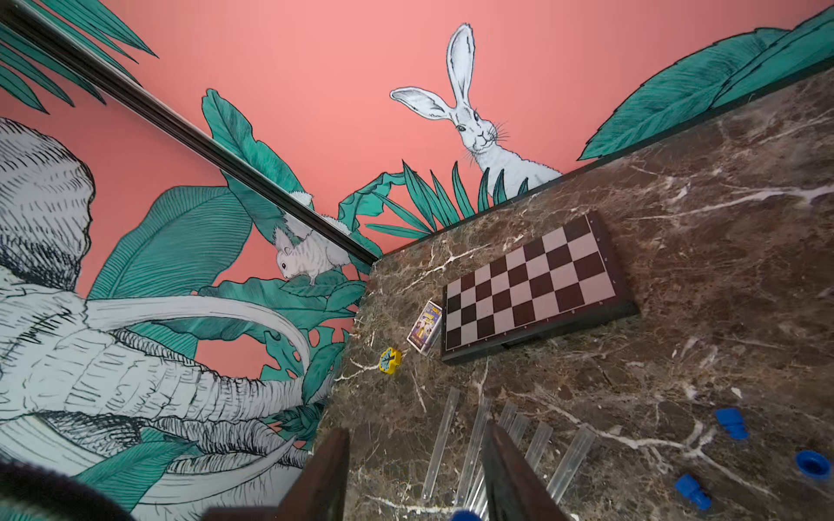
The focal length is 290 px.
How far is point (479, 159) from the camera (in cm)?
57.4
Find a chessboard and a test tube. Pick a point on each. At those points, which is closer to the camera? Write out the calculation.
Chessboard: at (554, 288), depth: about 39.7 cm
Test tube: at (453, 391), depth: about 46.4 cm
Depths: 39.7 < 46.4
Closer to the camera: chessboard
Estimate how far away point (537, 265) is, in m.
0.434
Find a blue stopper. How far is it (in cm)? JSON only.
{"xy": [728, 417], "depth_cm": 24.4}
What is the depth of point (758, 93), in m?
0.361
